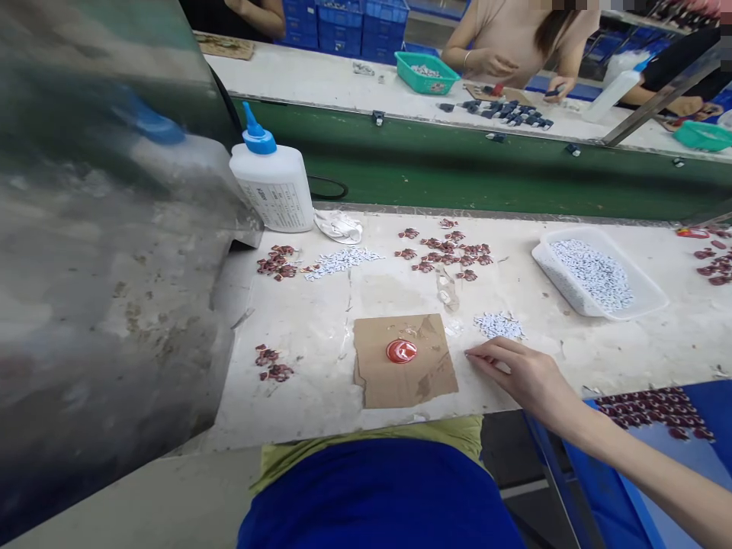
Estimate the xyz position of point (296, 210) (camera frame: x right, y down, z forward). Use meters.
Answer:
(-0.090, -0.113, 0.328)

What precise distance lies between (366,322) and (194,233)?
0.746 ft

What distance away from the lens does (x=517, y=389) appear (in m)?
0.24

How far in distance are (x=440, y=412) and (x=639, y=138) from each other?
1308 mm

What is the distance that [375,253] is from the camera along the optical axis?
38.6 cm

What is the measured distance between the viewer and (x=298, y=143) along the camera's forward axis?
512 millimetres

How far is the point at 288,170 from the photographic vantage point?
26.2 centimetres

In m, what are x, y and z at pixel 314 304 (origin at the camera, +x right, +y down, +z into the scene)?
(-0.069, 0.054, 0.339)

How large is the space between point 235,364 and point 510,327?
0.38 metres

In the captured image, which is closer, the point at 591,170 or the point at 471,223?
the point at 471,223

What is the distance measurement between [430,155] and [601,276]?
1.617 ft

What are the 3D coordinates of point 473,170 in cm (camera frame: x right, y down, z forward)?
(26.4, -33.4, 55.3)

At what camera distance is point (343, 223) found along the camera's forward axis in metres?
0.37

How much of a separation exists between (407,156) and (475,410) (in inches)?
25.27

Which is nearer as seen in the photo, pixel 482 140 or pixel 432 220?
pixel 432 220

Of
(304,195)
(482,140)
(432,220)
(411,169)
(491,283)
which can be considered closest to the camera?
(304,195)

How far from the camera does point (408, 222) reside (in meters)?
0.42

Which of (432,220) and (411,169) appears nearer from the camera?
(432,220)

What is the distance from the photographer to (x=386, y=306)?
1.137 feet

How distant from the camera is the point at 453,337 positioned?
331 mm

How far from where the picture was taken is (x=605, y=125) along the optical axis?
2.432 ft

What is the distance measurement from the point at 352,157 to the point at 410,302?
1.400 ft

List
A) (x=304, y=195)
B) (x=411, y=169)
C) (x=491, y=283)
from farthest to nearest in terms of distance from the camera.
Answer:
(x=411, y=169), (x=491, y=283), (x=304, y=195)
